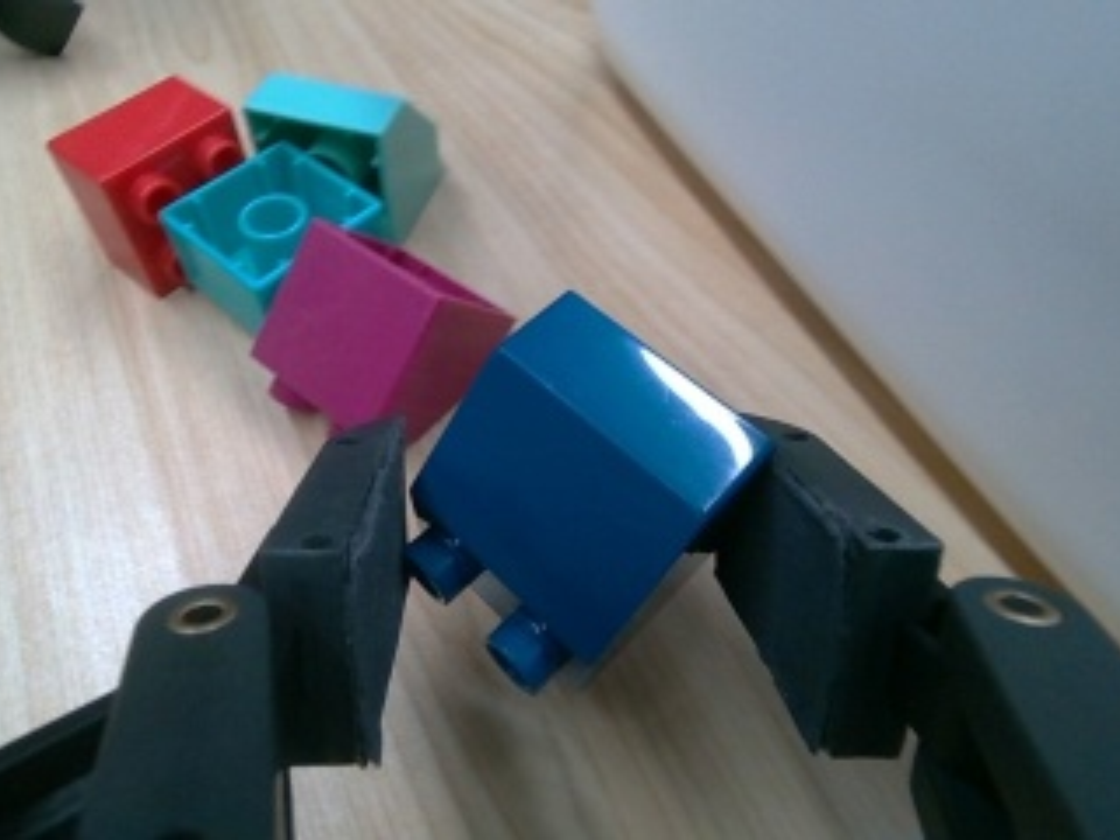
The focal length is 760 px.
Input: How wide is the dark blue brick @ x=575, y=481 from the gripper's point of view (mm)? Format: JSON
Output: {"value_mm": 31}
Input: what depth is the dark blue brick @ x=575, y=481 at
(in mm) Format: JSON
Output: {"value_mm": 84}
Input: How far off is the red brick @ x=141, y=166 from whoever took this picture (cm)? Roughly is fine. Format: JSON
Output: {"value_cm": 15}
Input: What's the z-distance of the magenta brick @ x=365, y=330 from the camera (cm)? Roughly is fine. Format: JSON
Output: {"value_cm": 13}
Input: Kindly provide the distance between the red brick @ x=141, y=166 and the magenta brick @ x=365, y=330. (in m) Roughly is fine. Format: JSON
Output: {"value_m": 0.06}
